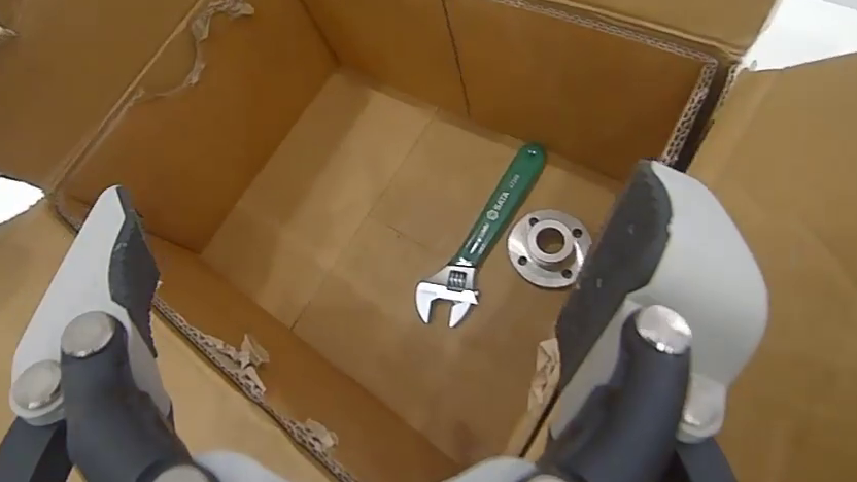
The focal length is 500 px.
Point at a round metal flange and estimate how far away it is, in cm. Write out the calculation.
Pixel: (547, 244)
Edge pixels: (530, 282), (562, 212)
Span in pixels = √((562 - 530)² + (282 - 212)²) = 77 px
Actual span ≈ 5.4 cm
Depth = focal length × actual span / span in pixels = 500 × 5.4 / 77 = 35.1 cm
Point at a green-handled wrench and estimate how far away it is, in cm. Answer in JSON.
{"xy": [456, 281], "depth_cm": 35.6}
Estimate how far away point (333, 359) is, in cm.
36.3
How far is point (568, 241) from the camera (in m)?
0.335
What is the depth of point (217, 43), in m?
0.350
